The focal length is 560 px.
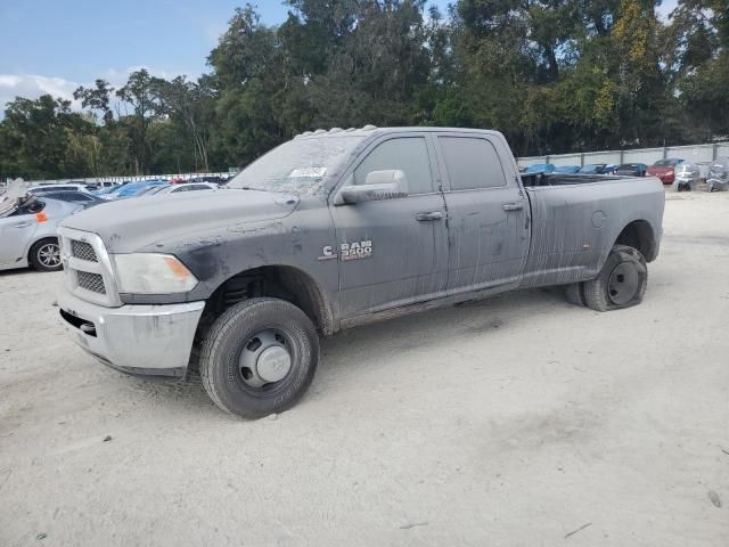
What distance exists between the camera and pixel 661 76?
3878 centimetres

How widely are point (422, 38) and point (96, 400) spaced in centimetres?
4822

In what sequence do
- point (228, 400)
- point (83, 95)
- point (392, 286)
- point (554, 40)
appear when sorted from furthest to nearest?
point (83, 95)
point (554, 40)
point (392, 286)
point (228, 400)

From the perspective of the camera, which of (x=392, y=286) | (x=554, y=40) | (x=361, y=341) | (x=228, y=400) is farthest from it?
(x=554, y=40)

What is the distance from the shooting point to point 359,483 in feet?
9.61

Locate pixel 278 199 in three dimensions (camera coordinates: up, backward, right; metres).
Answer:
(0.50, -3.83, -0.59)

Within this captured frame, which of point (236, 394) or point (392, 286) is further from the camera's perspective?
point (392, 286)

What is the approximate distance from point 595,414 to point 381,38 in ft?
153

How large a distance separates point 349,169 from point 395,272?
0.83m

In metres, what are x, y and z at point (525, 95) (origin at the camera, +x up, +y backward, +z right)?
(12.79, -40.34, 11.57)

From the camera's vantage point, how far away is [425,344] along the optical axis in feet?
16.5

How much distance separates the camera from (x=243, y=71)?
56438mm

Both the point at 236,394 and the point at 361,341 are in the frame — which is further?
the point at 361,341

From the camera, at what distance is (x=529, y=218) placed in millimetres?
4992

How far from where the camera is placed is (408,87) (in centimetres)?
4806

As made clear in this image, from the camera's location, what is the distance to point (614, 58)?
37781 millimetres

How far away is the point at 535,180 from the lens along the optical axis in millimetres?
6625

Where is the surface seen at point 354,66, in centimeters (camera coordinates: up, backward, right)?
(1723, -4684, -81)

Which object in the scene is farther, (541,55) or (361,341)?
(541,55)

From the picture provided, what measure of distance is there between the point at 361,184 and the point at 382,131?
506 mm

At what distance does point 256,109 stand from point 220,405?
5306 centimetres

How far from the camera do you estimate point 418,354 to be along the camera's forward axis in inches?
188

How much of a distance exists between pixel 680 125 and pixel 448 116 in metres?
16.5
